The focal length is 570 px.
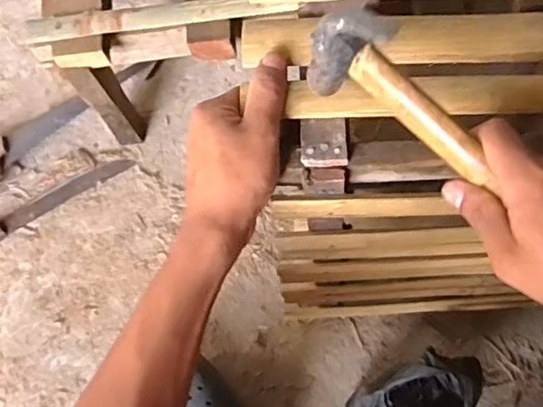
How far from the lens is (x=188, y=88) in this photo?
1.067 m

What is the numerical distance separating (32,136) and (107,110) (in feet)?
0.682

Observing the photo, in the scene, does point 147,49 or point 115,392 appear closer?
point 115,392

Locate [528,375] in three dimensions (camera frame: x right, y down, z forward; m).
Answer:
(0.403, 0.270, 0.843)

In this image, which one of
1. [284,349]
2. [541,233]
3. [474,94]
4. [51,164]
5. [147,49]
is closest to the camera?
[541,233]

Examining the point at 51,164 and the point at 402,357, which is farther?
the point at 51,164

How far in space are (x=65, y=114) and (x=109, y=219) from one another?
21.6cm

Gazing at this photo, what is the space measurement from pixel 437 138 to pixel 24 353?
842 mm

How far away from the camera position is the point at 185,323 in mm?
347

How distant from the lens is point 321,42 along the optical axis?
1.050 feet

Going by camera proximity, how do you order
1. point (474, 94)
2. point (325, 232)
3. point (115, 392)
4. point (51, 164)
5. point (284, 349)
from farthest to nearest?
point (51, 164)
point (284, 349)
point (325, 232)
point (474, 94)
point (115, 392)

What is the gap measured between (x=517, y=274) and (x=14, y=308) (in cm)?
88.8

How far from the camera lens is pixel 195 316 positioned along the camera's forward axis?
1.153 feet

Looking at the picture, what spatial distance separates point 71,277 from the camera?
983mm

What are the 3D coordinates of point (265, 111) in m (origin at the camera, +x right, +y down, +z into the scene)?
(-0.003, -0.060, 0.371)

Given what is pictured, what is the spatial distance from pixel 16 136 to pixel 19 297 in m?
0.285

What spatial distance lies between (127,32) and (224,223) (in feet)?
1.625

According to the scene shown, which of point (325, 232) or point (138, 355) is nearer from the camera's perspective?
point (138, 355)

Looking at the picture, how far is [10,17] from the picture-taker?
117.2 cm

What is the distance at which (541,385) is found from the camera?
0.836m

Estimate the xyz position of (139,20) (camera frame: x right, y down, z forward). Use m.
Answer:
(-0.166, -0.235, 0.757)

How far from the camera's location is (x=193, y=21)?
746 millimetres

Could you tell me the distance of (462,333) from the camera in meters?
0.883
